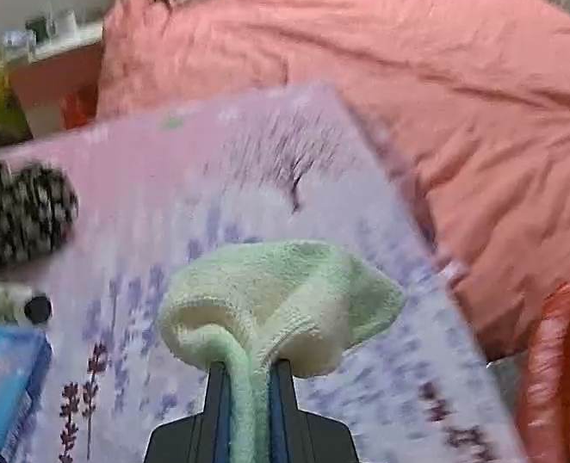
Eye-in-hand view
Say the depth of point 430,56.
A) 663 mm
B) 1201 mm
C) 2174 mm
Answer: B
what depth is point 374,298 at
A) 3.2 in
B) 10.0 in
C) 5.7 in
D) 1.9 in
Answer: C
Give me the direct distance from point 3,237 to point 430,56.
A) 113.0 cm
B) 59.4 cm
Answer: A
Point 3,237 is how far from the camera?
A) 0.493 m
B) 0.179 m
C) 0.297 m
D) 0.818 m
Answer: C
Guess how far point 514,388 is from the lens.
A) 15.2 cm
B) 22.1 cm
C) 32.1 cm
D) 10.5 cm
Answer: B
